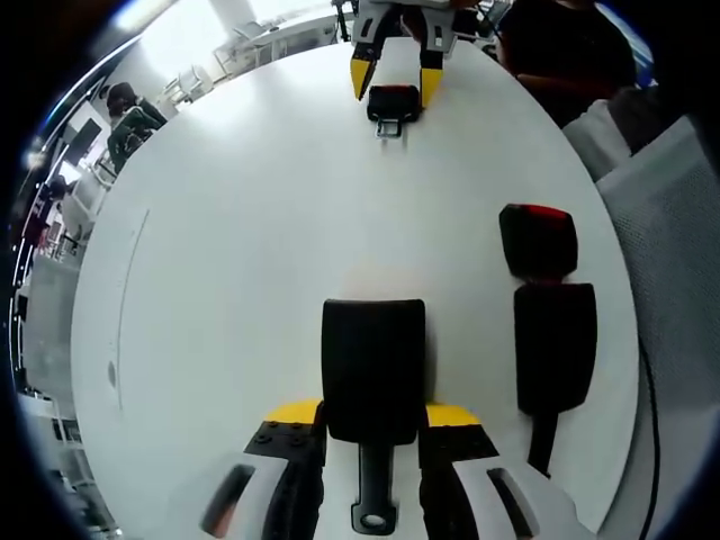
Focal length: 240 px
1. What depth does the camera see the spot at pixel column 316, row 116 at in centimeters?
20.7 cm
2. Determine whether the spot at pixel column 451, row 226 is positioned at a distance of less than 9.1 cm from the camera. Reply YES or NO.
NO
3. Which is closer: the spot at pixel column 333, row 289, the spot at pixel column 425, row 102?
the spot at pixel column 333, row 289
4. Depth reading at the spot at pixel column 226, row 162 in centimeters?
20.9 cm
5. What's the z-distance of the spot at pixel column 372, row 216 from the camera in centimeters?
16.3 cm
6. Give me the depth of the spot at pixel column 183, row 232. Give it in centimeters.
19.1 cm
